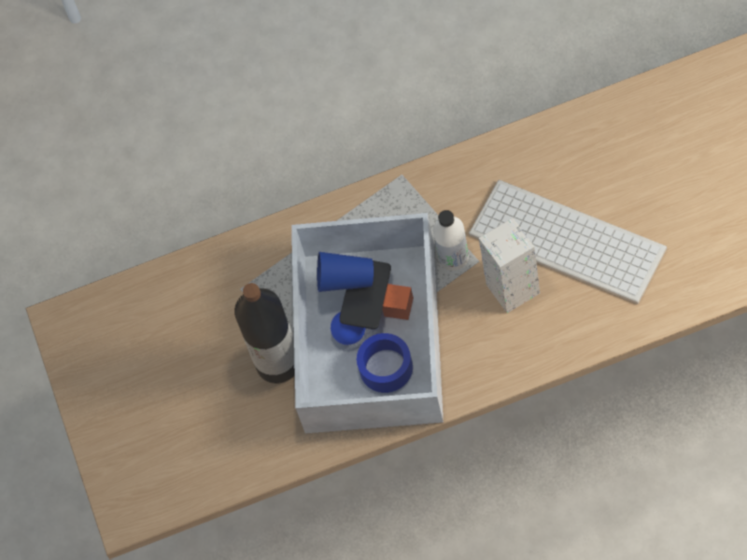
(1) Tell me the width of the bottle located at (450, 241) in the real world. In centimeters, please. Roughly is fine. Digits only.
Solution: 6
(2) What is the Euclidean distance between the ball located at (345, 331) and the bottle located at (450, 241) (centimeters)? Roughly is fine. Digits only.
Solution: 26
